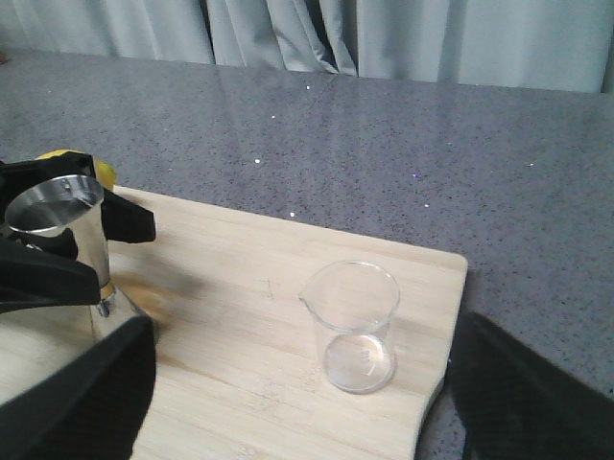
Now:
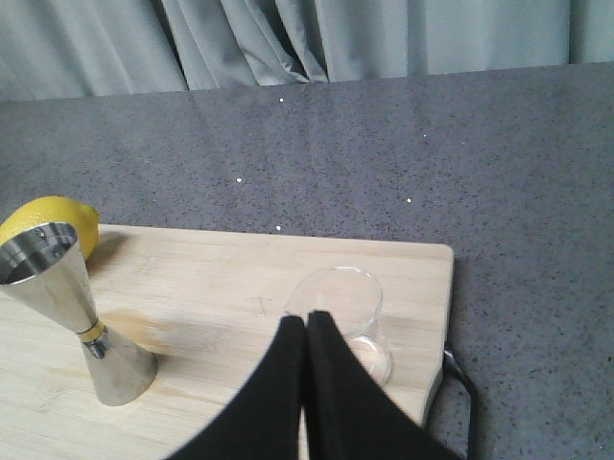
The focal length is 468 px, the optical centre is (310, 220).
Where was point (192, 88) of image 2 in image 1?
[219, 63]
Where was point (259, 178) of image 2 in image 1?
[277, 162]
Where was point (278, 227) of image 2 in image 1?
[292, 214]
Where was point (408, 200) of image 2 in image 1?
[425, 205]
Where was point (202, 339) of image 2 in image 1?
[207, 314]
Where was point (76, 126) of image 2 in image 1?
[97, 84]
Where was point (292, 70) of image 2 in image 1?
[322, 59]
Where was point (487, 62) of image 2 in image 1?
[520, 80]
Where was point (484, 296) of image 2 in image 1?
[493, 311]
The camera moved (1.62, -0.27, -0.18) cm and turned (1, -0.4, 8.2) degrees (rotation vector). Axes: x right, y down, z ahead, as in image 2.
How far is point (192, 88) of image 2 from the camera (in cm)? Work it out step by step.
In image 1: (219, 63)
Lens distortion: small
Without the rotation = (219, 63) rotated by (-1, 0.4, -8.2) degrees = (202, 86)
Disparity in x = 202 - 192 = 10 px
Pixels from centre = 202 - 310 = -108 px
Depth = (focal length * move right - pixels from centre * move ahead) / disparity = (468 * 1.62 - (-108) * (-0.18)) / 10 = (758.16 - 19.44) / 10 = 738.72 / 10 = 73.9 cm
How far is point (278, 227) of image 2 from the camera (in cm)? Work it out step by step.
In image 1: (292, 214)
Lens distortion: small
Without the rotation = (292, 214) rotated by (-1, 0.4, -8.2) degrees = (295, 225)
Disparity in x = 295 - 278 = 17 px
Pixels from centre = 295 - 310 = -15 px
Depth = (focal length * move right - pixels from centre * move ahead) / disparity = (468 * 1.62 - (-15) * (-0.18)) / 17 = (758.16 - 2.7) / 17 = 755.46 / 17 = 44.4 cm
